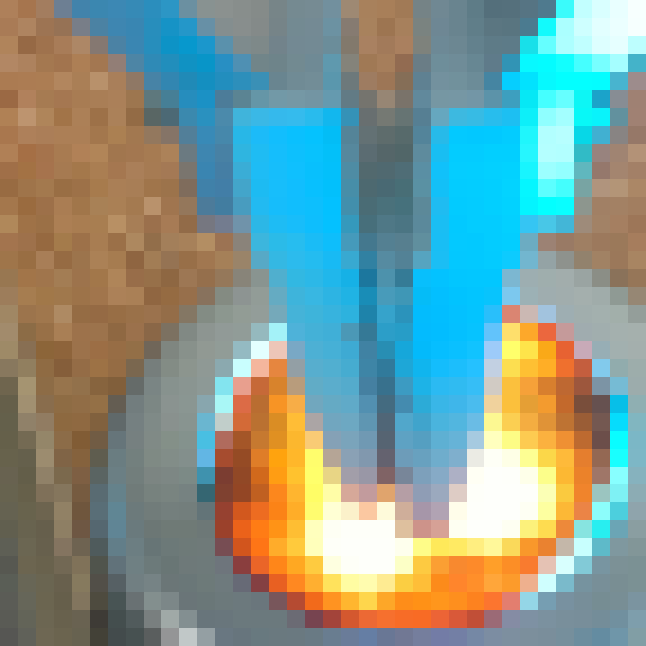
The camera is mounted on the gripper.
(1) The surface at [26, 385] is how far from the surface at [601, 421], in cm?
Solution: Approx. 9.0 centimeters
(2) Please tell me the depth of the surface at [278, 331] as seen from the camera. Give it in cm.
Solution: Approx. 19.4 centimeters
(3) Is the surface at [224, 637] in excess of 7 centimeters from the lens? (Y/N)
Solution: Y
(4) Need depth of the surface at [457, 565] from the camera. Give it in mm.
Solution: Approx. 175 millimeters
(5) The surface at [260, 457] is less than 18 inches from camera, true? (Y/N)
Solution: Y
